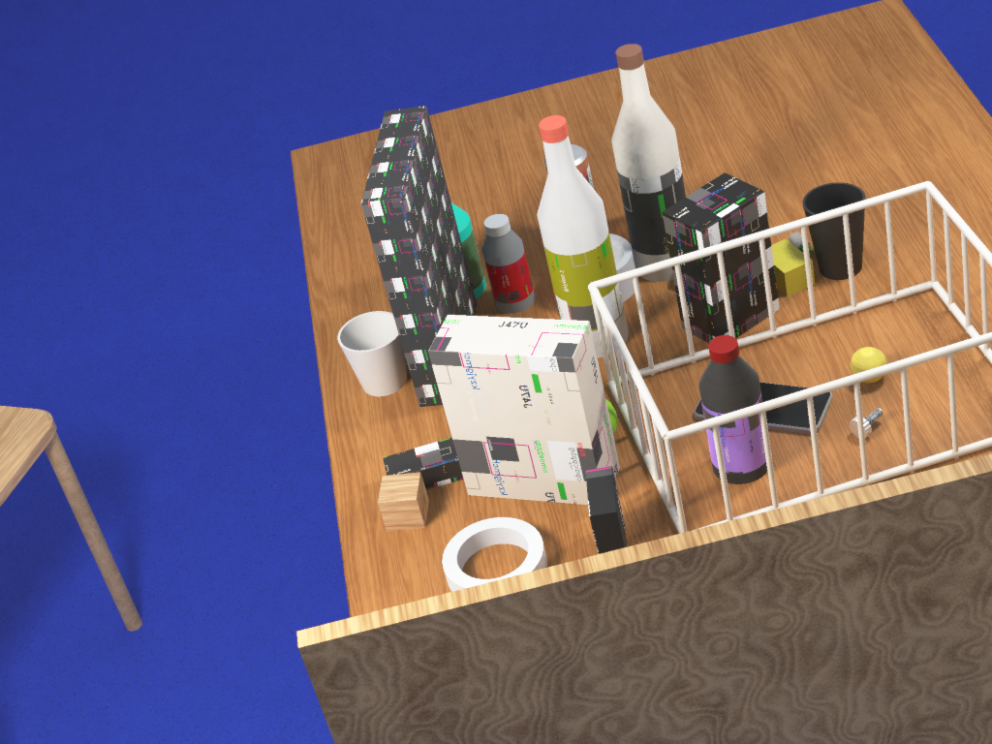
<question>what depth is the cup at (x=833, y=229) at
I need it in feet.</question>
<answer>7.0</answer>
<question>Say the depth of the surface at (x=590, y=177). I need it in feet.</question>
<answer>7.5</answer>
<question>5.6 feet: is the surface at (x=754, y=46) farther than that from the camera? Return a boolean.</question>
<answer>True</answer>
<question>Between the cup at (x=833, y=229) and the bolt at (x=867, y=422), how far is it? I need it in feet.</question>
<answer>0.9</answer>
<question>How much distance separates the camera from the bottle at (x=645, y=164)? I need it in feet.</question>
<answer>7.1</answer>
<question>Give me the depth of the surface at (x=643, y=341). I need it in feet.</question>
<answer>7.1</answer>
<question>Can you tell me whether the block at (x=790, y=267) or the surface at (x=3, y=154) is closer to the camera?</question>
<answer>block at (x=790, y=267)</answer>
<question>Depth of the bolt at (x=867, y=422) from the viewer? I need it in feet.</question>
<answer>6.4</answer>
